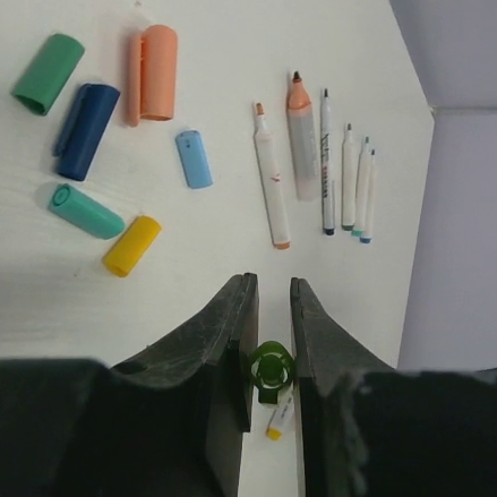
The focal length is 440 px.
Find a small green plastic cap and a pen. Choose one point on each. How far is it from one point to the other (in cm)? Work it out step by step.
Small green plastic cap: pixel (42, 82), depth: about 15.7 cm
Pen: pixel (349, 146), depth: about 45.0 cm
Difference in the image plane: about 15.4 cm
Depth difference = 45.0 - 15.7 = 29.3 cm
Total distance = sqrt(difference in the image plane^2 + depth difference^2) = sqrt(15.4^2 + 29.3^2) = 33.1 cm
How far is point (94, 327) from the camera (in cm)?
20.2
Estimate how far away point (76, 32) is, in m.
0.175
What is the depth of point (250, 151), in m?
0.300
